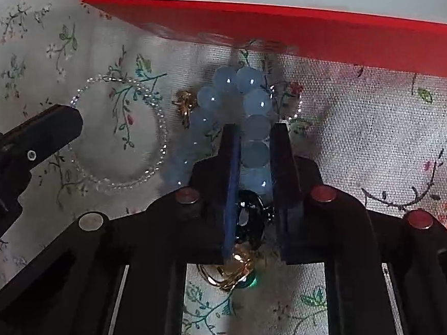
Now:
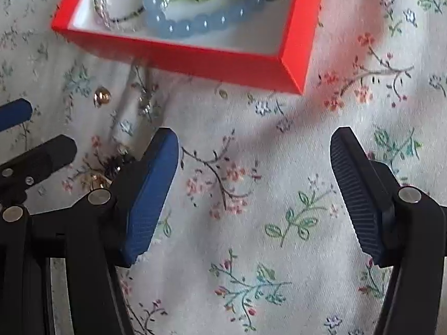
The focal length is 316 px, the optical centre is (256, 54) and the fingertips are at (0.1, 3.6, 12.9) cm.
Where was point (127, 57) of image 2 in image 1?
[224, 37]
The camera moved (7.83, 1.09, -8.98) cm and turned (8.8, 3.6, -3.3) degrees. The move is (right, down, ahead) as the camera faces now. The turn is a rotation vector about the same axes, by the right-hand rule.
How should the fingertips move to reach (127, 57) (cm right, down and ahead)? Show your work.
Match in image 1: (224, 37)
Lens distortion: too large to triangulate
Estimated depth ≈ 21.6 cm
Right of the camera ≈ -9.4 cm
Down from the camera ≈ 0.2 cm
From the fingertips = (right, down, depth) - fingertips = (-9.4, 0.2, 21.6) - (0.1, 3.6, 12.9) = (-9.5, -3.4, 8.7) cm
Would closing now pinch that exact spot? no
